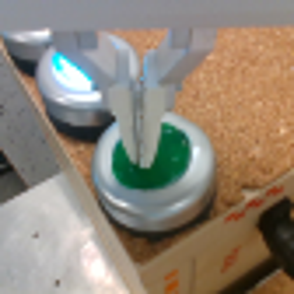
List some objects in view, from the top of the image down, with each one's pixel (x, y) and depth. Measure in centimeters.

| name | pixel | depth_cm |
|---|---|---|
| silver round push light | [29, 47] | 26.4 |
| silver round push light | [75, 103] | 22.0 |
| black plastic part | [89, 134] | 24.1 |
| metal plate | [22, 141] | 133.5 |
| silver round push light | [183, 201] | 18.4 |
| black plastic part | [274, 225] | 26.4 |
| metal plate | [47, 243] | 66.4 |
| wooden box | [229, 246] | 27.6 |

